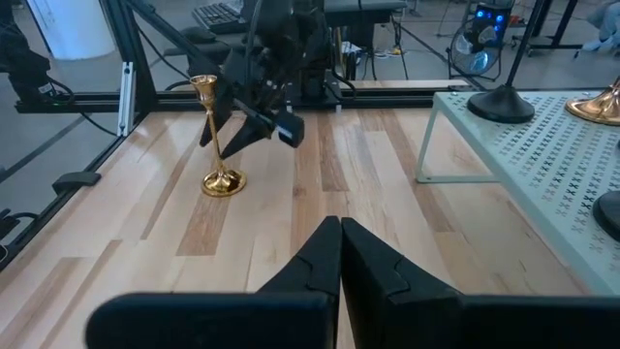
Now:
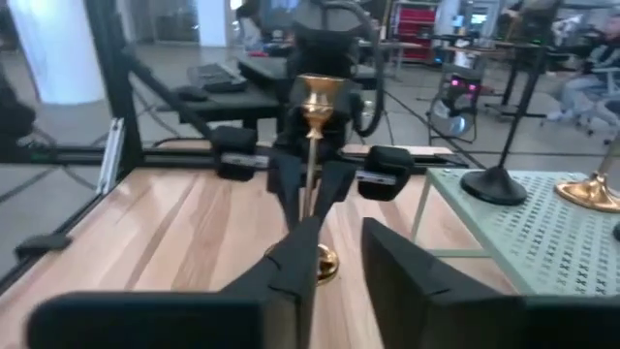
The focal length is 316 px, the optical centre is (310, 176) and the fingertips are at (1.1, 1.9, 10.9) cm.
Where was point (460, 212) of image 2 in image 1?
[466, 134]
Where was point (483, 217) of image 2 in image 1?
[488, 136]
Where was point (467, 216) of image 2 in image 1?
[472, 137]
